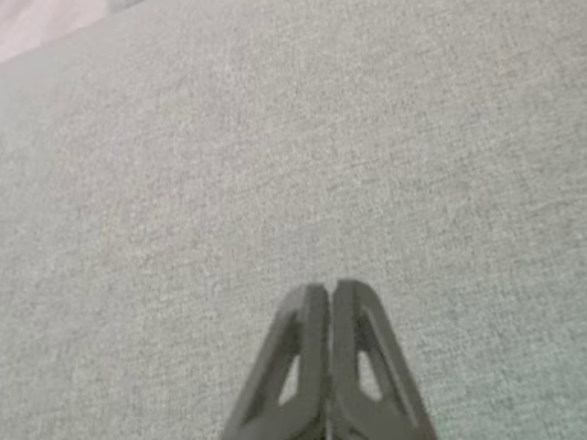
The real-world distance between the surface at <357, 26> and the surface at <160, 221> is approximately 11 centimetres.
Measured point to point, the surface at <445, 251> and the surface at <66, 73> are 26 centimetres apart.
The z-distance from the camera to the surface at <426, 344> is 19 centimetres.
The camera's distance to the surface at <357, 26> comes out to 30 centimetres.
